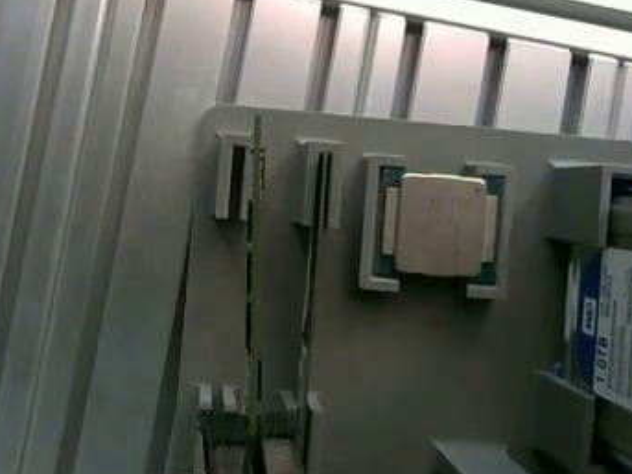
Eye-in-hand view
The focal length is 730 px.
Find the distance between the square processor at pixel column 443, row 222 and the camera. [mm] 323mm
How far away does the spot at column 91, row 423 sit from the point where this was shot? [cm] 32.2cm
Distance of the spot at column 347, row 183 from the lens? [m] 0.327m
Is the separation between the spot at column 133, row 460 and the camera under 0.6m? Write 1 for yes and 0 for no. 1
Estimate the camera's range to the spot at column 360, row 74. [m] 0.334m
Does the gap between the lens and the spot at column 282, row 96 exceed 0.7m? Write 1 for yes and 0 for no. 0
